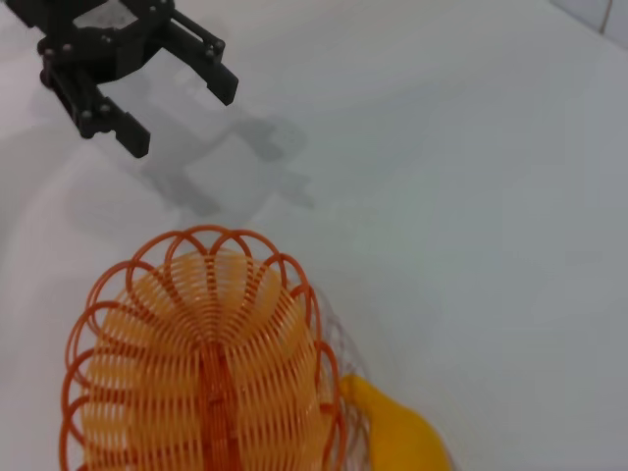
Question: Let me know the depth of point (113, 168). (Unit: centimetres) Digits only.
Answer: 44.7

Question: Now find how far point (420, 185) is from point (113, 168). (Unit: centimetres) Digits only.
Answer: 22.8

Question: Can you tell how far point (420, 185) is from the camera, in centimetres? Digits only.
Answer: 39.6

